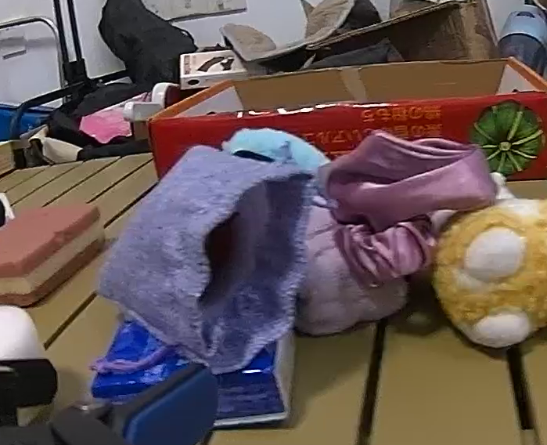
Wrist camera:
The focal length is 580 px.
Input: How far into the scene is the point at x=167, y=401, counting from the camera?
Output: ~11.2 centimetres
Input: From where the camera is, is the point at x=179, y=41 the more distant one compared to the point at x=237, y=63? True or false?
Output: true
Input: Tell me the distance between the camera and the point at x=278, y=418.
Output: ~20.2 centimetres
Input: farther from camera: the point at x=145, y=435 or the point at x=73, y=68?
Output: the point at x=73, y=68
Input: Between the point at x=19, y=161 and the point at x=179, y=41, what's the distance?
Output: ~46.0 centimetres
